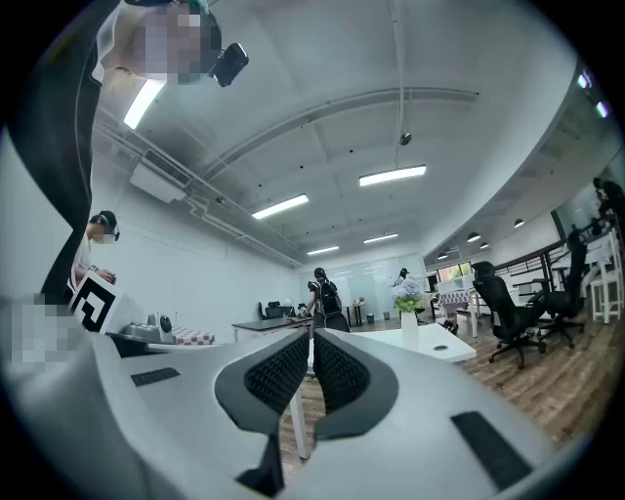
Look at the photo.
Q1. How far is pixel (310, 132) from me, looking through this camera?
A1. Close to 2.11 m.

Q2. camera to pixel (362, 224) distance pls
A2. About 5.49 m from the camera.

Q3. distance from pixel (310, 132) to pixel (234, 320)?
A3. About 4.51 m, straight-line.

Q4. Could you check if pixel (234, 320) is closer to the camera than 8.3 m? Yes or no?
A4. yes

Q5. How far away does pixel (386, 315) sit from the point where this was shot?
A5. It's about 5.10 m away.

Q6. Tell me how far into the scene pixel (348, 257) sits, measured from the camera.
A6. I'd estimate 6.28 m.

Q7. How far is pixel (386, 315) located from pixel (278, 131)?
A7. Around 6.32 m.

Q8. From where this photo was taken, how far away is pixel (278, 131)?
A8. I'd say 1.91 m.

